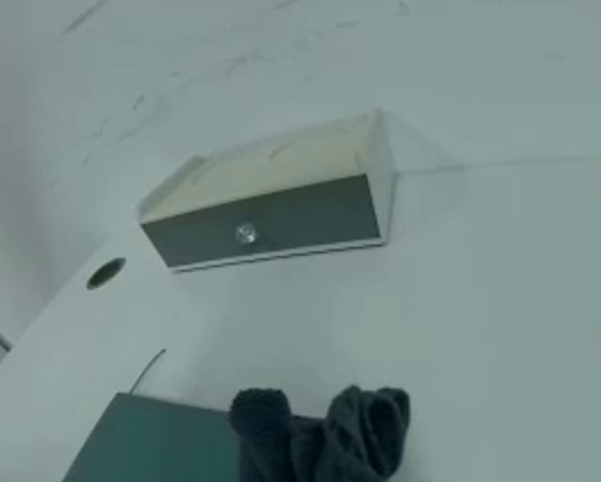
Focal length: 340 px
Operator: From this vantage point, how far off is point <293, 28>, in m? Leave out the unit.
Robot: 0.317
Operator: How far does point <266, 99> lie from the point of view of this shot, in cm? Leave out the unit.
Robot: 36.8
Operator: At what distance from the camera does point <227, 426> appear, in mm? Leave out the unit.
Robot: 171
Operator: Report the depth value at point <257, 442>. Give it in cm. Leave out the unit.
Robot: 9.3
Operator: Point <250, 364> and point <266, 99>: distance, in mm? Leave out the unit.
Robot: 276
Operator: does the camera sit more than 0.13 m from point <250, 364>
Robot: Yes
